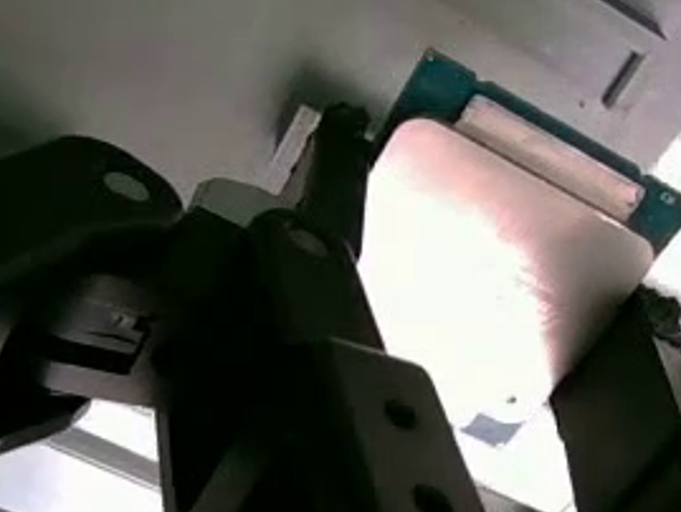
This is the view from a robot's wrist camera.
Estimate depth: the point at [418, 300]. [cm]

15.1 cm.

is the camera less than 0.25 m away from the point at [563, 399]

Yes.

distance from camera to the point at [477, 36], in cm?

20.8 cm.

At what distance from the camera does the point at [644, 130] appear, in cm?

21.6 cm.

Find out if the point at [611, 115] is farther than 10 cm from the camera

Yes.

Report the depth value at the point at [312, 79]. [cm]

21.8 cm.

